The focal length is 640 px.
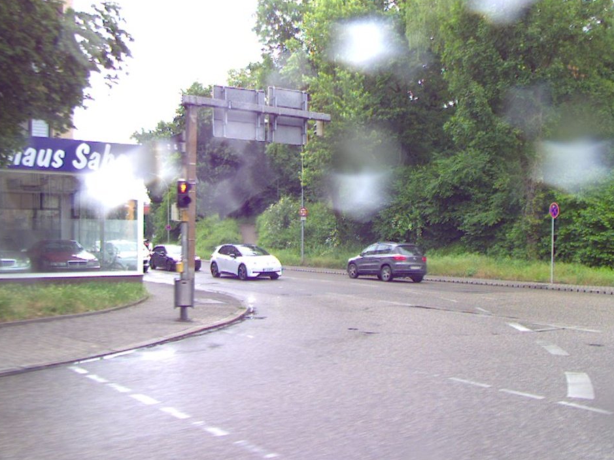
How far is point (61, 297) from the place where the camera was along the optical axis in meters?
13.0

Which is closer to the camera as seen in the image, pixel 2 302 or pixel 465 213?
pixel 2 302

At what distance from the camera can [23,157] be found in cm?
1759

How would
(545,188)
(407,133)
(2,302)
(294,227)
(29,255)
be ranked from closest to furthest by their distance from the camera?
(2,302)
(29,255)
(545,188)
(407,133)
(294,227)

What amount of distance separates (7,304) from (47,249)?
7985mm

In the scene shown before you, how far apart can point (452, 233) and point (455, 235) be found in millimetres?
605

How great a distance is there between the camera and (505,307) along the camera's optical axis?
635 inches

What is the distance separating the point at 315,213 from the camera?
164 ft

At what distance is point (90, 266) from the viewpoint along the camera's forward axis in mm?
18856

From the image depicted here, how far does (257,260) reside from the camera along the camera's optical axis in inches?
1096

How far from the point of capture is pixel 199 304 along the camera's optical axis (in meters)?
14.8

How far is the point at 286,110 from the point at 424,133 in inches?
949

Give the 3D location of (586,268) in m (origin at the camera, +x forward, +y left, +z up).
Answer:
(27.42, -11.31, -1.52)

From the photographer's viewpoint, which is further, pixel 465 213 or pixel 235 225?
pixel 235 225

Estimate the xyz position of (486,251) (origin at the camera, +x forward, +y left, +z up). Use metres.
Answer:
(33.52, -9.00, -1.06)

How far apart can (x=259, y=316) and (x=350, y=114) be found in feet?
86.5

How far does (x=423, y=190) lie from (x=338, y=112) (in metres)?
6.73

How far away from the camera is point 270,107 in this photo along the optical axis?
24283mm

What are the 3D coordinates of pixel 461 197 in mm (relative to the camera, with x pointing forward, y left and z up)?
(37460, -8659, 1786)

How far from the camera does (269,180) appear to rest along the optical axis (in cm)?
7009

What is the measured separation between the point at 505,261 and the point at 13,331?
1024 inches

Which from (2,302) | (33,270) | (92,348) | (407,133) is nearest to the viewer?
(92,348)

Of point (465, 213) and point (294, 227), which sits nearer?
point (465, 213)
